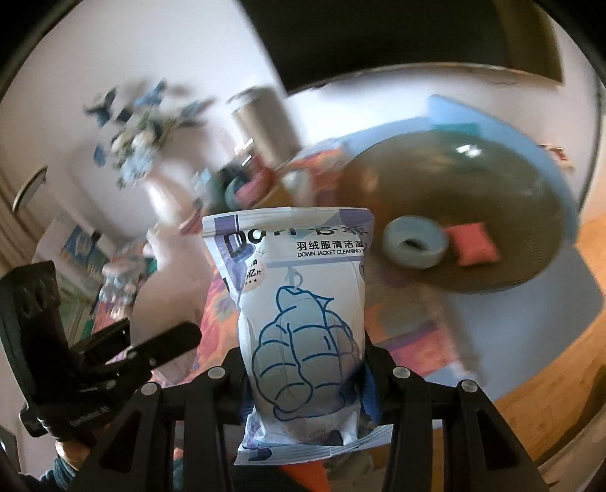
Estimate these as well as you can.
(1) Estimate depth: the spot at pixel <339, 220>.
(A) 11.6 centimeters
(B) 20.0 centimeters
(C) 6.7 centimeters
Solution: A
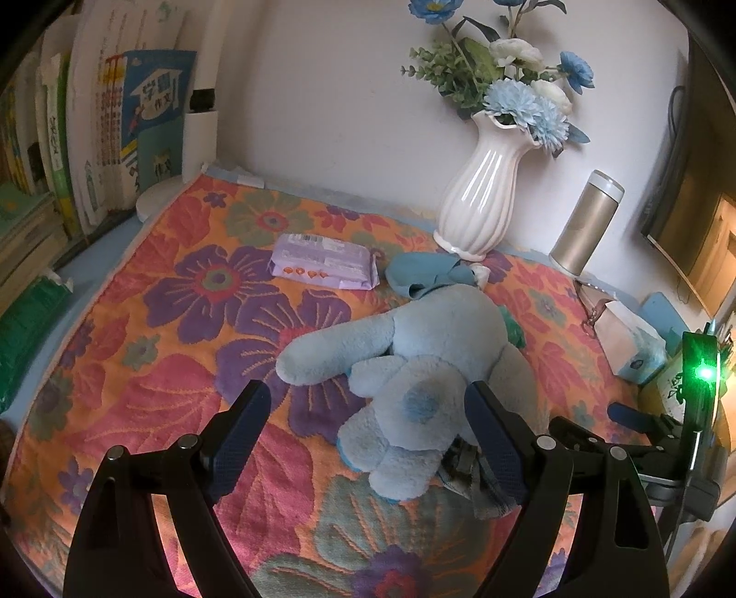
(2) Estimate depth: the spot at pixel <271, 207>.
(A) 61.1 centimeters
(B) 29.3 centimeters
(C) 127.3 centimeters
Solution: B
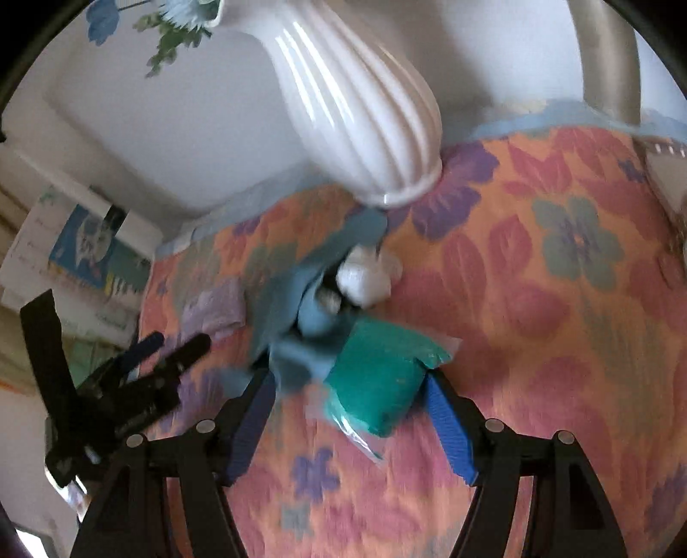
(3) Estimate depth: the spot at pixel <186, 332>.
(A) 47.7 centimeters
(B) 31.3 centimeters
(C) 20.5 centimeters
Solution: C
